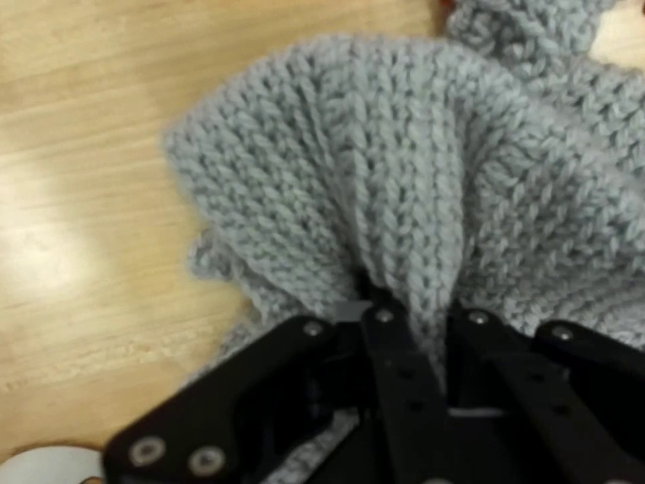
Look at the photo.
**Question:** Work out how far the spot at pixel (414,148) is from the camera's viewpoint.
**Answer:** 12.6 cm.

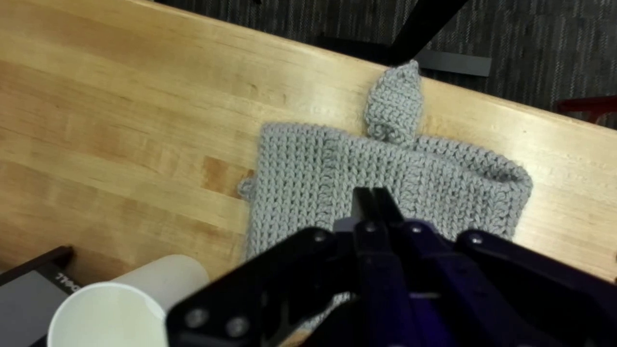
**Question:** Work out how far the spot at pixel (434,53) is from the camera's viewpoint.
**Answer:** 116.5 cm.

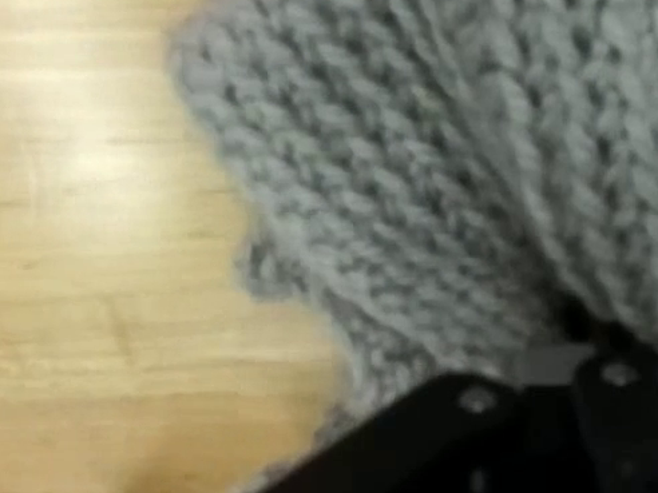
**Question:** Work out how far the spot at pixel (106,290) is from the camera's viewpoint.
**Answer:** 20.3 cm.

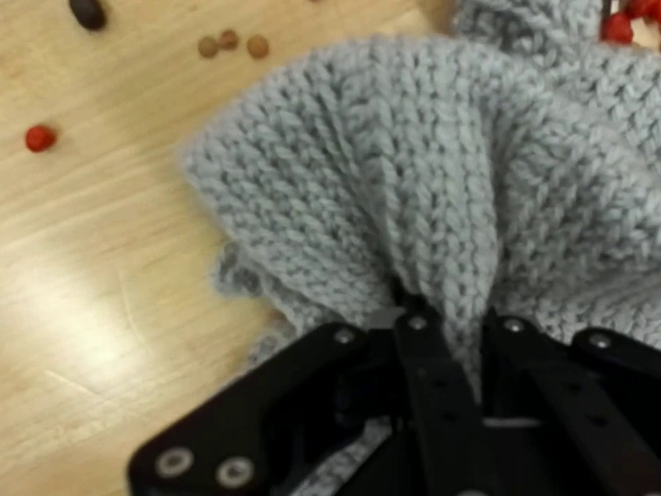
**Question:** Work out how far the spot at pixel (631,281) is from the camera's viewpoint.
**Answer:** 13.2 cm.

